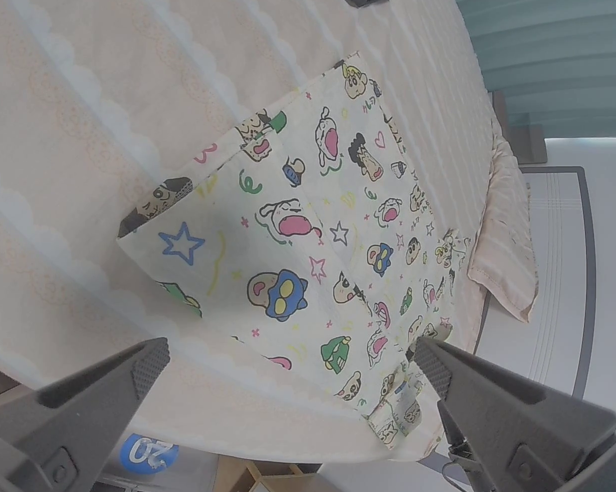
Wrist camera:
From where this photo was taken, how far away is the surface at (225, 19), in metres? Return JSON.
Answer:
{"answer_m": 0.150}
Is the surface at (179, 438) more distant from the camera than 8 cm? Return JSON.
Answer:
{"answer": true}
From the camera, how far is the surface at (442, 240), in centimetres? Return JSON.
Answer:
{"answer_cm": 47.2}
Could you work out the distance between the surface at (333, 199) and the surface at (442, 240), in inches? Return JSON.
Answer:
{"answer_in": 12.7}
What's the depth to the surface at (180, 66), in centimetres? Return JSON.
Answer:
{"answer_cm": 13.7}
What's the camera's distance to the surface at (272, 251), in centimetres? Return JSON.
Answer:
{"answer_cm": 19.1}
